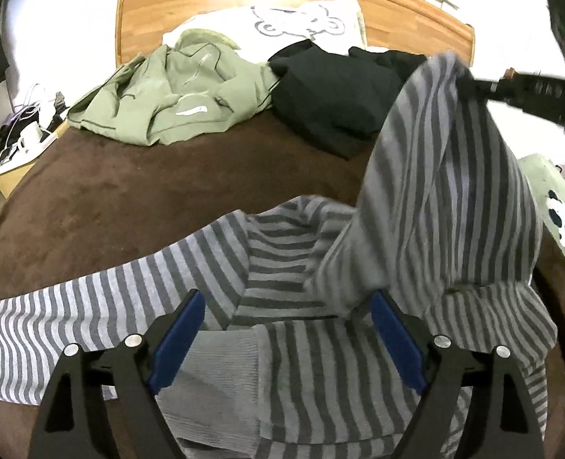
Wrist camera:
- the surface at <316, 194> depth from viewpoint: 12.3 inches
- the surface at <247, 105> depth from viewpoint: 16.5 inches
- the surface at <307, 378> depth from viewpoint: 5.7 inches
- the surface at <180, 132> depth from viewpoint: 14.4 inches
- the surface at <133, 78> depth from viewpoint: 18.1 inches
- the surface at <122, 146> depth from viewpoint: 13.2 inches
